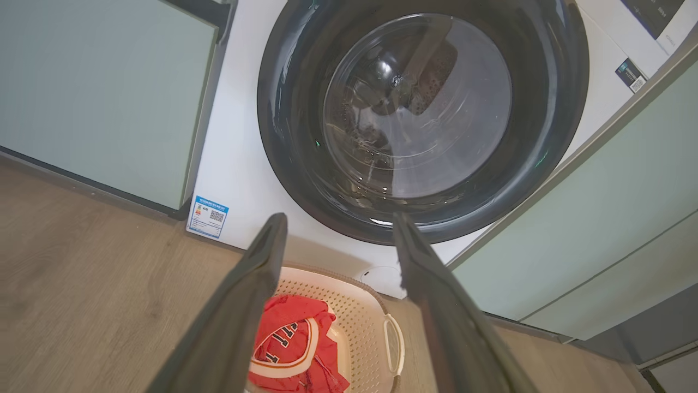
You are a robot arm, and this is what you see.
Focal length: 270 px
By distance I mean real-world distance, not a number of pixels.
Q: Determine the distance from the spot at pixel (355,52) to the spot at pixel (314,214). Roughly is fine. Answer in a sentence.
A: distance from the spot at pixel (355,52) to the spot at pixel (314,214) is roughly 29 cm
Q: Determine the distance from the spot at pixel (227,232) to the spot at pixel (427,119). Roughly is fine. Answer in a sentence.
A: distance from the spot at pixel (227,232) to the spot at pixel (427,119) is roughly 49 cm
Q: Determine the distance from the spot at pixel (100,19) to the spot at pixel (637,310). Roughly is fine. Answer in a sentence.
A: distance from the spot at pixel (100,19) to the spot at pixel (637,310) is roughly 159 cm
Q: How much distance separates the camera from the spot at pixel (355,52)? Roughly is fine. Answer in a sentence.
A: Along the camera's viewing axis, the spot at pixel (355,52) is 40 cm out.
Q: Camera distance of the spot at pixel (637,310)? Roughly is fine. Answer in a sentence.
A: The spot at pixel (637,310) sits 87 cm from the camera.
